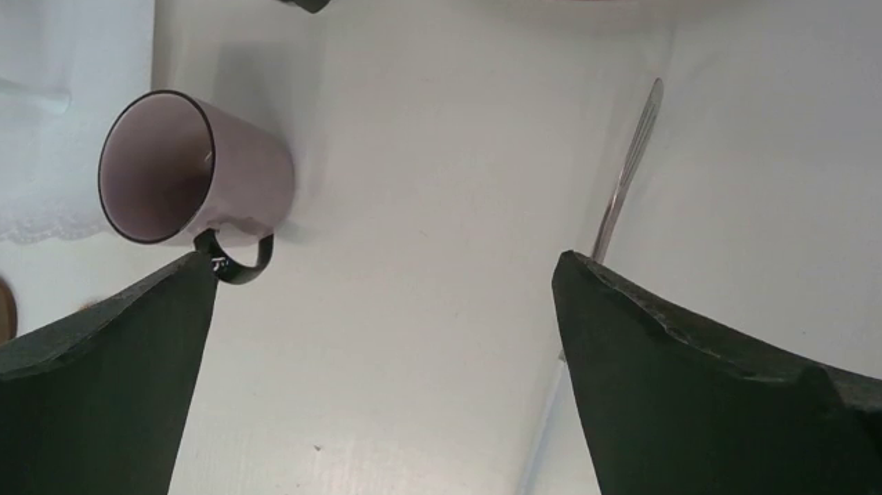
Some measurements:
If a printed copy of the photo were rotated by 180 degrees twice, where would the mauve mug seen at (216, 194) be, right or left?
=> left
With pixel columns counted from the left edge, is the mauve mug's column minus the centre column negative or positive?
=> negative
